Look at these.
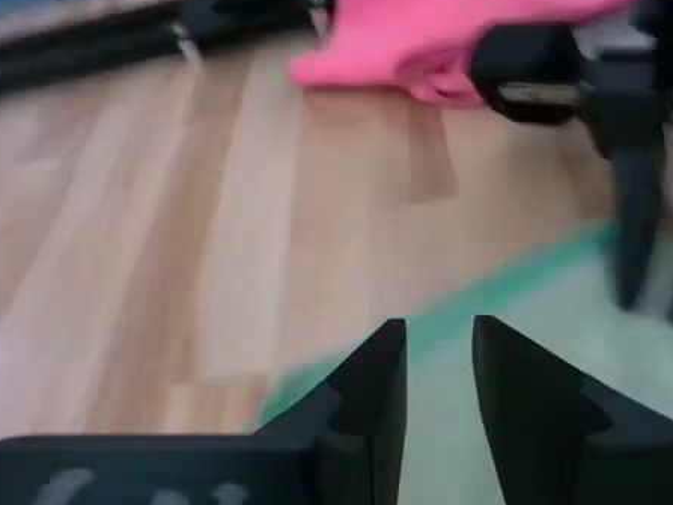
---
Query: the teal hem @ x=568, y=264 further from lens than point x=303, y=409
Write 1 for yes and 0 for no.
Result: 1
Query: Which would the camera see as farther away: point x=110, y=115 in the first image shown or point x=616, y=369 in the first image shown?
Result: Point x=110, y=115 in the first image shown
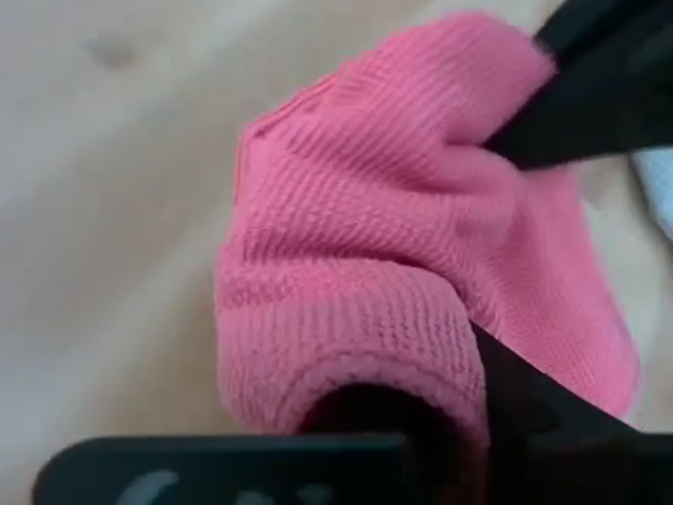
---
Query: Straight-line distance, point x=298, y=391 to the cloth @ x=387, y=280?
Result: Roughly 2.3 cm
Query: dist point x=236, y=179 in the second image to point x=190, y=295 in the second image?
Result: Roughly 3.8 cm
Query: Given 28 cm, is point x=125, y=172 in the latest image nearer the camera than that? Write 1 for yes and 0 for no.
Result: 1
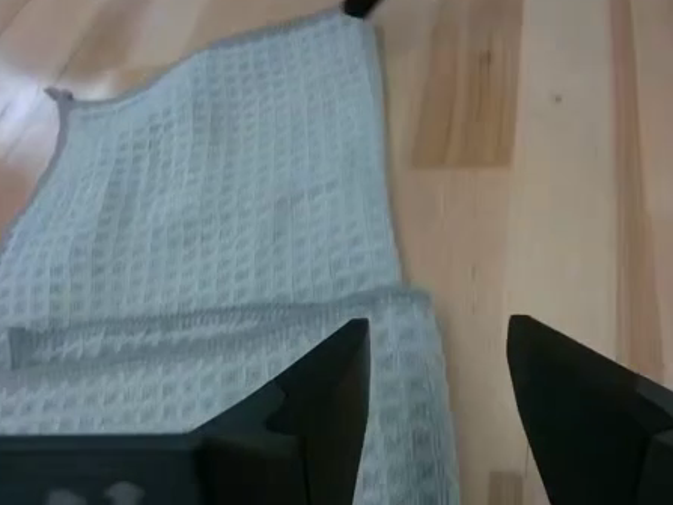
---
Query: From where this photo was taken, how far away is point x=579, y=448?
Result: Roughly 7.0 cm
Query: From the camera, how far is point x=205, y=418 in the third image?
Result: Roughly 16.2 cm
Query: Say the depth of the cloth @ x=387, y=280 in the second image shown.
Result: Roughly 8.1 cm
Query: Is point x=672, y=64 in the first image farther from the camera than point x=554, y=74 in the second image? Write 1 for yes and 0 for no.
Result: 1
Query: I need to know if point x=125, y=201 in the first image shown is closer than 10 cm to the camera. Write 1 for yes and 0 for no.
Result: 0
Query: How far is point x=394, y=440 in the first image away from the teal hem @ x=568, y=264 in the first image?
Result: Roughly 14.3 cm
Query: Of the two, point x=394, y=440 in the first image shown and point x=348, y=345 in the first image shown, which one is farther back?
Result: Point x=348, y=345 in the first image shown
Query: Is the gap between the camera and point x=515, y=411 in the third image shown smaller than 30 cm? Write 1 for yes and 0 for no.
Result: 1
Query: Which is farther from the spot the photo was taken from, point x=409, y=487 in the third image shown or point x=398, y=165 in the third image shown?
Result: Point x=398, y=165 in the third image shown
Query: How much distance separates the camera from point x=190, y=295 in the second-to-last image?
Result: Roughly 13.4 cm
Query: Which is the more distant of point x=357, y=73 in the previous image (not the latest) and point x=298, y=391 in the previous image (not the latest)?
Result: Point x=357, y=73 in the previous image (not the latest)
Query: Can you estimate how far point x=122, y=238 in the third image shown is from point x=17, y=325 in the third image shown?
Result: Roughly 5.1 cm
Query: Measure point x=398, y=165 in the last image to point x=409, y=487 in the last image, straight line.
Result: Roughly 11.3 cm
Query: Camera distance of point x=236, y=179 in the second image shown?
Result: Roughly 15.1 cm
